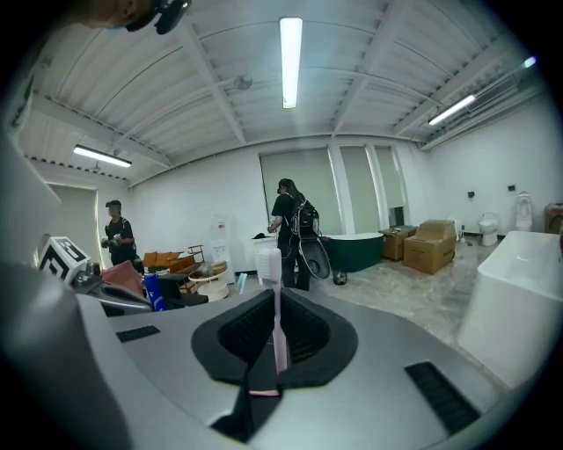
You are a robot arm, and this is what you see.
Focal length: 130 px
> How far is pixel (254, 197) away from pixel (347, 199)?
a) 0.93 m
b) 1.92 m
b) 1.92 m
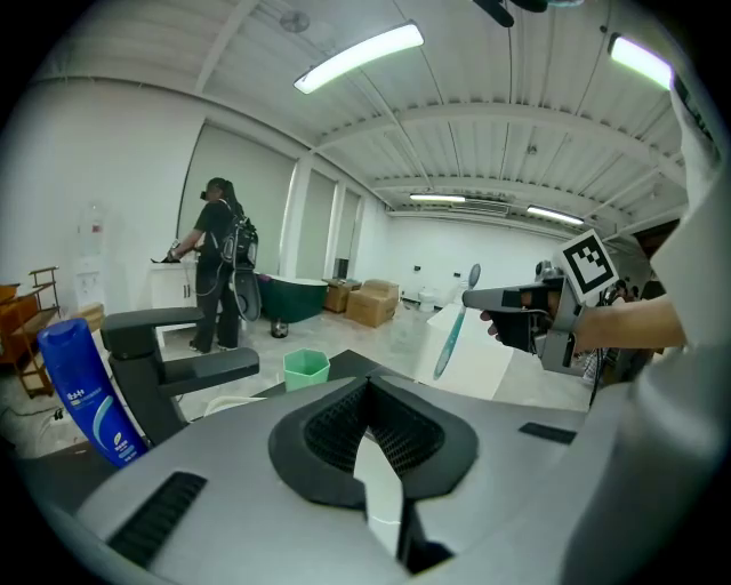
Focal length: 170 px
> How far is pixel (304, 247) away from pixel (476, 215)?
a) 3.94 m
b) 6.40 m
a) 3.94 m
